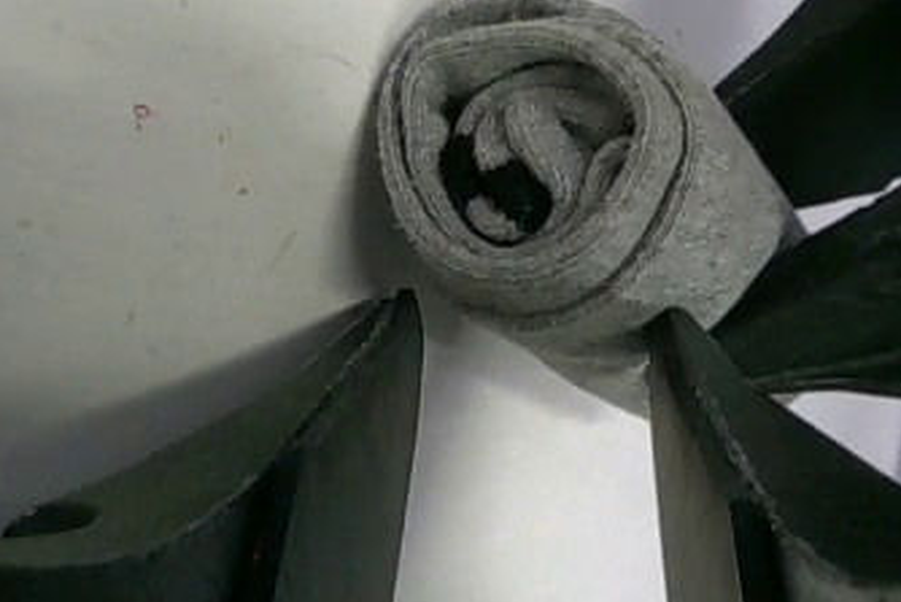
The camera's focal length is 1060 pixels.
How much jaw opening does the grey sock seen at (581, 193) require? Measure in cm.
4 cm
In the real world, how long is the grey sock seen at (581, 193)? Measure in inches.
2 in
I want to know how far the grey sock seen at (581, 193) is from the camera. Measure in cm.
13 cm
